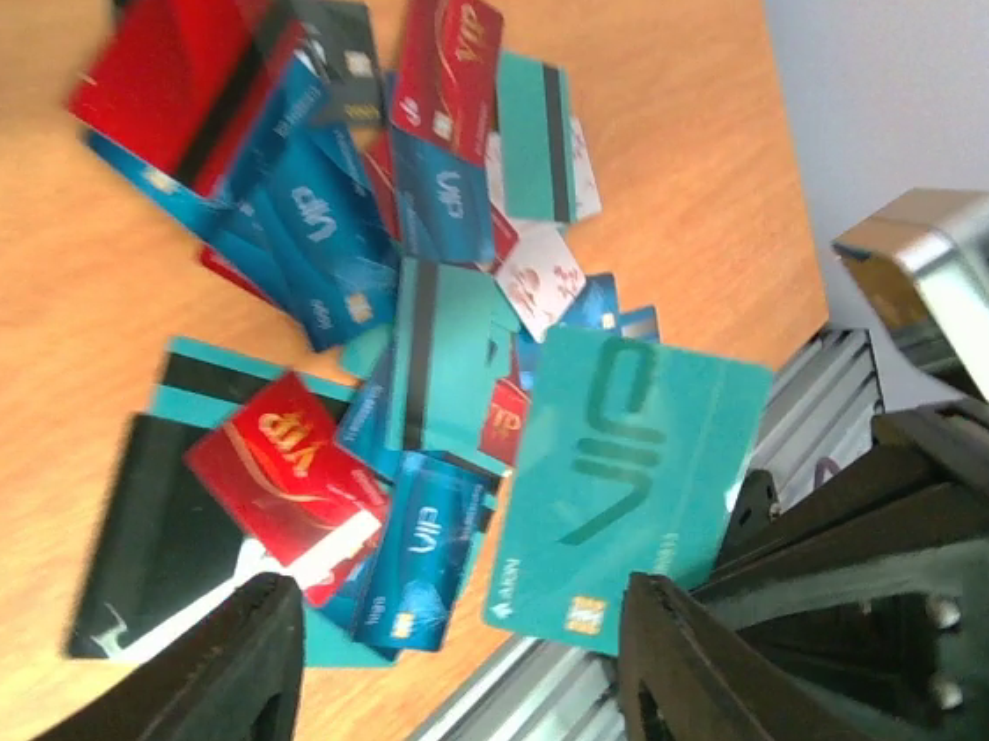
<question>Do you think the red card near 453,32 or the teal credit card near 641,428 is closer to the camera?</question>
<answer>The teal credit card.</answer>
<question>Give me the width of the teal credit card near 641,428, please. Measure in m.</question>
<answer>Best guess: 0.053 m.</answer>
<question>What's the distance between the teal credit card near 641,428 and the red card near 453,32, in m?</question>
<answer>Roughly 0.239 m.</answer>
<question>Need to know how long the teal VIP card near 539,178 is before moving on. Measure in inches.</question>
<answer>Around 3.3 in long.</answer>
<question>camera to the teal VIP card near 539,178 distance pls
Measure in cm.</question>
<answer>Maybe 36.1 cm.</answer>
